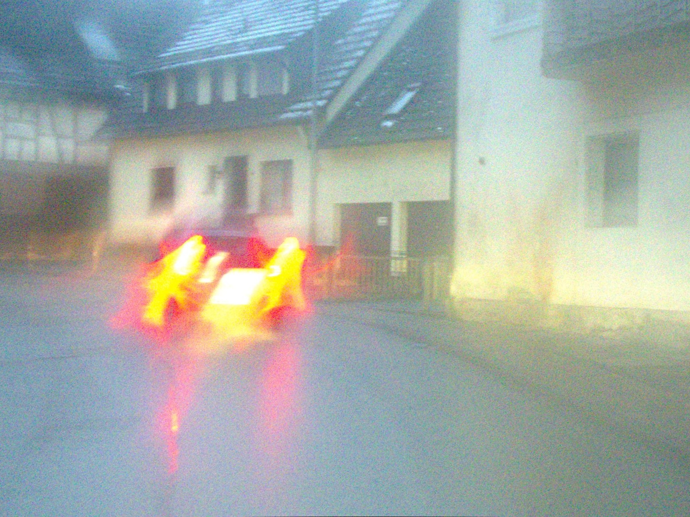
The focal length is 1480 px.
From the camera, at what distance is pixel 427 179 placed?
106ft

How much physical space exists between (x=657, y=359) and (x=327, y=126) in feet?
63.7

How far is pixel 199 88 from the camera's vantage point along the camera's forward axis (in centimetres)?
4116

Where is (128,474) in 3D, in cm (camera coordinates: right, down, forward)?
(-131, 130, 894)

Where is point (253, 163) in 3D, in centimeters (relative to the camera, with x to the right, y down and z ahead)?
(-234, -241, 3796)

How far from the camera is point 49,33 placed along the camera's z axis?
4618 centimetres

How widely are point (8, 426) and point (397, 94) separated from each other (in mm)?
24563

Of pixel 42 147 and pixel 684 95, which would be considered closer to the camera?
pixel 684 95

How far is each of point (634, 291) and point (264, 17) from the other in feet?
81.0

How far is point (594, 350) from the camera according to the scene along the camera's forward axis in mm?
18590

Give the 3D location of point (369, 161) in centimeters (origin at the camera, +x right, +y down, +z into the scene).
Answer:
(57, -223, 3416)

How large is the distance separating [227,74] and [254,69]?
1582 mm

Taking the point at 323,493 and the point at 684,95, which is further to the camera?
the point at 684,95

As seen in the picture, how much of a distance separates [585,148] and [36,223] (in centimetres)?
2691

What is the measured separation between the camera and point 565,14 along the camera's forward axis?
61.5ft

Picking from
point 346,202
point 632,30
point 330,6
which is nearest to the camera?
point 632,30

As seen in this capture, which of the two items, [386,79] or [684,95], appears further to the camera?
[386,79]

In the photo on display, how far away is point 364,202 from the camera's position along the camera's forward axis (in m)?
34.2

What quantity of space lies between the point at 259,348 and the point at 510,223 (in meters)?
4.50

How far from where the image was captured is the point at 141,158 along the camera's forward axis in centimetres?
4294

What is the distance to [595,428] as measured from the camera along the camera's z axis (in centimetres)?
1147

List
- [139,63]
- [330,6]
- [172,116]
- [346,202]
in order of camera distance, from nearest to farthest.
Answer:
[346,202], [330,6], [172,116], [139,63]

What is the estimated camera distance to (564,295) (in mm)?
20277
